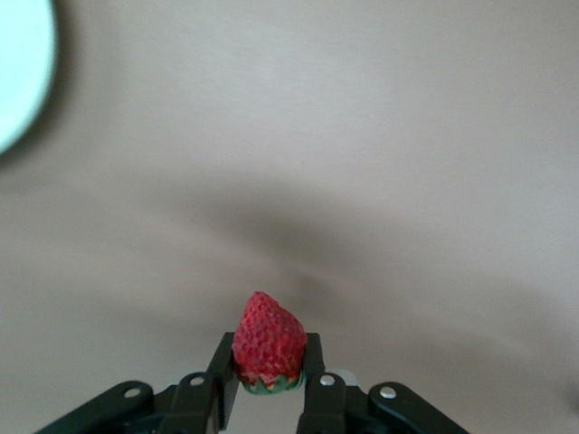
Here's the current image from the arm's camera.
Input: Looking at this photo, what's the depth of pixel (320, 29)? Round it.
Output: From where the picture was taken, pixel (320, 29) is about 9 inches away.
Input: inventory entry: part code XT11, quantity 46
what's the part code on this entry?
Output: it's XT11
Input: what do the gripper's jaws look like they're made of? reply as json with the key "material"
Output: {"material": "black plastic"}
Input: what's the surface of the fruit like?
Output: it's bumpy and dotted with little seeds.
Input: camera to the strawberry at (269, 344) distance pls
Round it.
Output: Looking through the camera, the strawberry at (269, 344) is about 5 inches away.
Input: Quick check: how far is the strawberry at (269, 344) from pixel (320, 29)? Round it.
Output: From the strawberry at (269, 344) to pixel (320, 29) it is 8 inches.
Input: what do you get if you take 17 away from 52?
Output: 52 minus 17 is 35.
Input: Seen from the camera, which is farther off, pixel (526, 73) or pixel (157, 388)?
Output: Of pixel (526, 73) and pixel (157, 388), the one farther from the camera is pixel (157, 388).
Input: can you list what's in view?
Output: there's a strawberry, a black gripper, a pale surface and part of a rounded light teal object in the corner.
